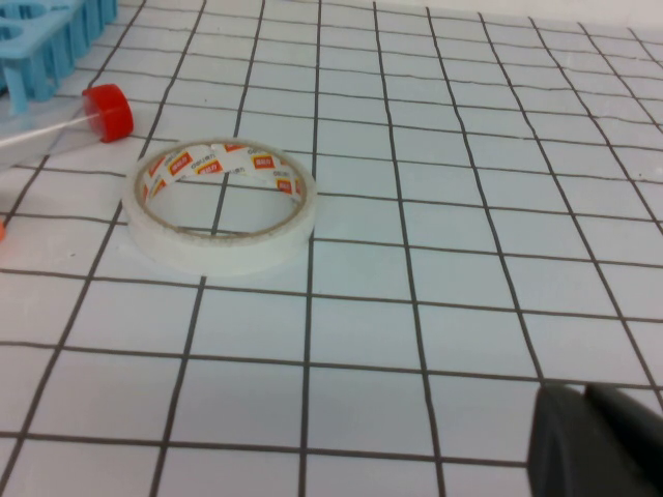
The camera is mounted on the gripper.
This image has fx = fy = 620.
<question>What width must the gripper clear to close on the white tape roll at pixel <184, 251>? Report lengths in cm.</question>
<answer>8.9</answer>
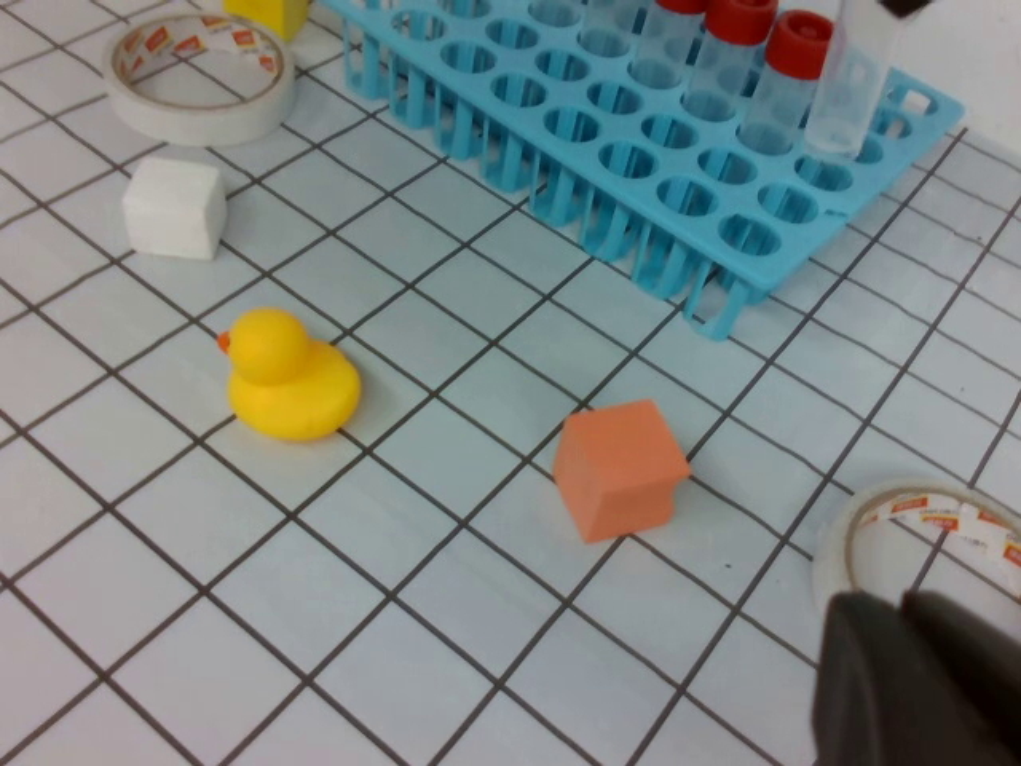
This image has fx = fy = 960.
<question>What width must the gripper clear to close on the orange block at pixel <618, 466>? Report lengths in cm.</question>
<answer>5.0</answer>
